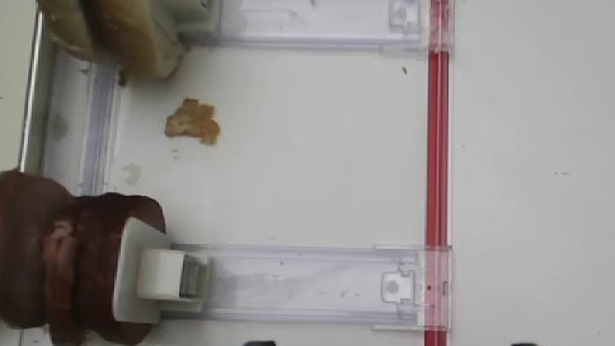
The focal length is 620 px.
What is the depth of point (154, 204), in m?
0.261
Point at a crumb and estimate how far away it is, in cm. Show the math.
Location: (192, 121)
Edges: (171, 115), (219, 125)
Size in the image = sqrt((219 - 171)**2 + (125 - 115)**2) = 49 px
True size ~ 2.4 cm
Depth = focal length * true size / size in the image = 620 * 2.4 / 49 = 30.4 cm
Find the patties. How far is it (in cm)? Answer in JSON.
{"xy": [59, 257], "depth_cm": 23.2}
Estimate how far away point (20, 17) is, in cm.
31.1
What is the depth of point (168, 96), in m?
0.304
